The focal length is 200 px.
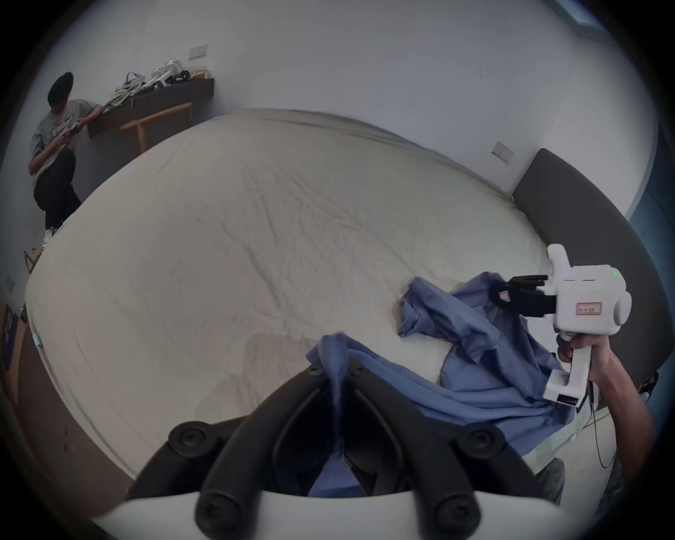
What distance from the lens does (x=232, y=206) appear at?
309mm

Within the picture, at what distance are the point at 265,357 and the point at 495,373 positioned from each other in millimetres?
317

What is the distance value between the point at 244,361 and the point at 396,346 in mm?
175

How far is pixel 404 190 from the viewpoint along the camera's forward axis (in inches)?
19.54

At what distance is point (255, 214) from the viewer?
308mm

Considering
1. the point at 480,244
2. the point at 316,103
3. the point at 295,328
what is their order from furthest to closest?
1. the point at 316,103
2. the point at 480,244
3. the point at 295,328

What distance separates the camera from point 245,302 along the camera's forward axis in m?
0.217

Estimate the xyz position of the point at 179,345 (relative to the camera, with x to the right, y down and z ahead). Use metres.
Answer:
(-0.175, 0.082, 0.164)

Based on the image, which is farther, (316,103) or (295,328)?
(316,103)

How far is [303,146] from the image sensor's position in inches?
21.70

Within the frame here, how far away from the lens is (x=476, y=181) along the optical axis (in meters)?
0.881

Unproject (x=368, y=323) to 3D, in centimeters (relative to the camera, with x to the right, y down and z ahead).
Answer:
(3.8, 6.5, 23.8)

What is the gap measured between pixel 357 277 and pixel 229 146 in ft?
1.869

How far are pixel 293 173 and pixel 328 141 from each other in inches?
13.27

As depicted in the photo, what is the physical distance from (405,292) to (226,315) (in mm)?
240

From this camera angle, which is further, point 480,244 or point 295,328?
point 480,244

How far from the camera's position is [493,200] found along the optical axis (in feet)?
2.530

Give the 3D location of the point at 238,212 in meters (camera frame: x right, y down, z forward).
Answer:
(-0.169, -0.099, 0.304)

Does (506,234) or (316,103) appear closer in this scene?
(506,234)

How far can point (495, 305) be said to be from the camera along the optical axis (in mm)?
271

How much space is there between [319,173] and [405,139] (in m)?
0.886

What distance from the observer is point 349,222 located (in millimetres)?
349

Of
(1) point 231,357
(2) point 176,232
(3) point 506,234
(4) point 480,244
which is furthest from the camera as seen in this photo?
(3) point 506,234
